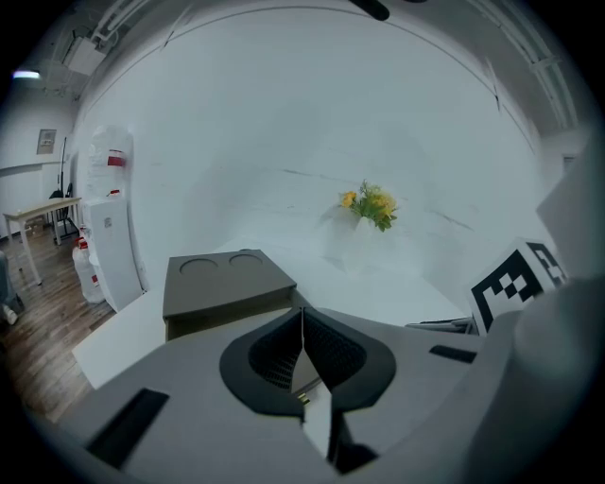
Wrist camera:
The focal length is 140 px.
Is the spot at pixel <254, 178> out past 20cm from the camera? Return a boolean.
true
